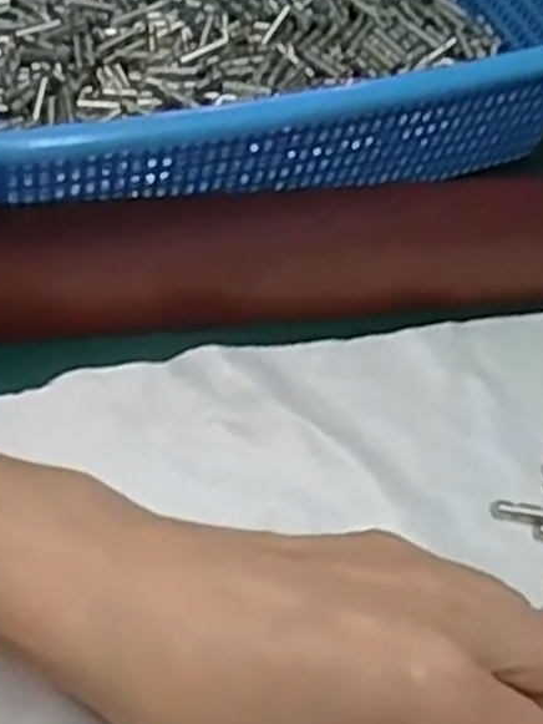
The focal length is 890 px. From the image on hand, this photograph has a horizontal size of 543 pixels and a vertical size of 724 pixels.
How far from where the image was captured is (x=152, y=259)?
28.2 cm

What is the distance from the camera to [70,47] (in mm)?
353

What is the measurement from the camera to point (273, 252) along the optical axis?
0.294 meters

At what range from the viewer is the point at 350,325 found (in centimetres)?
31.4

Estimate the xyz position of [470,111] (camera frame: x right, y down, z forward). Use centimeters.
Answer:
(6.6, -8.5, 31.7)

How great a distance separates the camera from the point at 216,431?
28.0cm

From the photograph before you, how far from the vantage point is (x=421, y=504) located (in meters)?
0.281

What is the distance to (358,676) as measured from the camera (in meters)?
0.182

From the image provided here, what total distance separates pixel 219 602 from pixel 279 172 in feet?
0.536

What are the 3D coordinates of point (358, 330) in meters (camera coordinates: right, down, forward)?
(0.028, -0.011, 0.314)

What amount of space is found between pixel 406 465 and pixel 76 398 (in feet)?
0.349

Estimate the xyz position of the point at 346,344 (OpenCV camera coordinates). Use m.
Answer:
(0.024, -0.006, 0.310)

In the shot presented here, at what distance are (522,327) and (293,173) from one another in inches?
3.83

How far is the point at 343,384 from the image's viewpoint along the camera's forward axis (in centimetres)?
29.9

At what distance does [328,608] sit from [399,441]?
0.356 ft

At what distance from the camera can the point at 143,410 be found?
0.918ft
